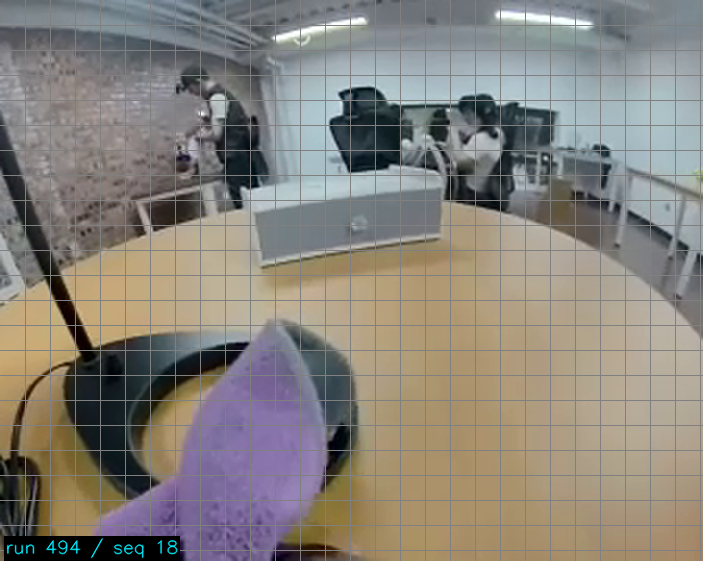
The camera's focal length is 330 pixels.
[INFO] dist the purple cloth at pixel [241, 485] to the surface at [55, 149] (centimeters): 294.0
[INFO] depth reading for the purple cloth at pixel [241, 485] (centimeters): 7.7
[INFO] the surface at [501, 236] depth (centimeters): 49.1
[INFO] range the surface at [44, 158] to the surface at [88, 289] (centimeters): 237.5
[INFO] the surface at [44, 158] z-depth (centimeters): 174.2
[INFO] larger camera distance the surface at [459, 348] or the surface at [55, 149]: surface at [55, 149]
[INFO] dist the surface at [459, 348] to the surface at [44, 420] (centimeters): 31.3
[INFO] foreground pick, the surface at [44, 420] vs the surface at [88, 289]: surface at [44, 420]
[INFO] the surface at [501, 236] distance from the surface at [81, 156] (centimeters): 292.8
